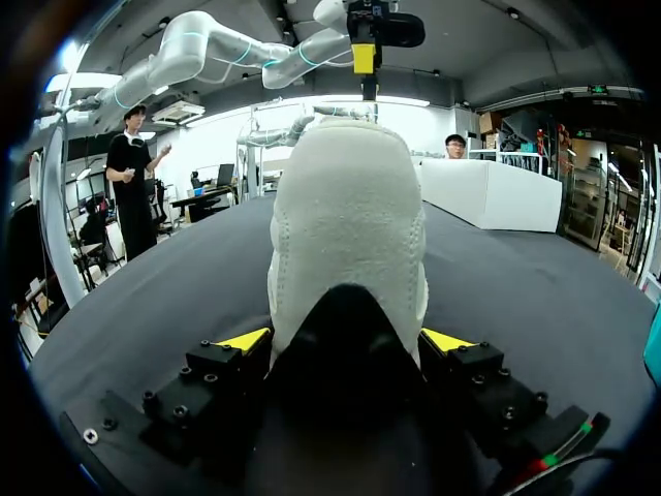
Point (463,310) appears at a camera distance of 15.8 centimeters.
Between point (388,253) and point (177,267), the more distant from the lens is point (177,267).
The straight-line distance between point (428,76) and point (463,310) is 546.8 centimeters.
Out of point (345,240) and point (521,295), the one further from the camera is point (521,295).
From point (345,240) to point (177,267) it is 28.4 centimeters.
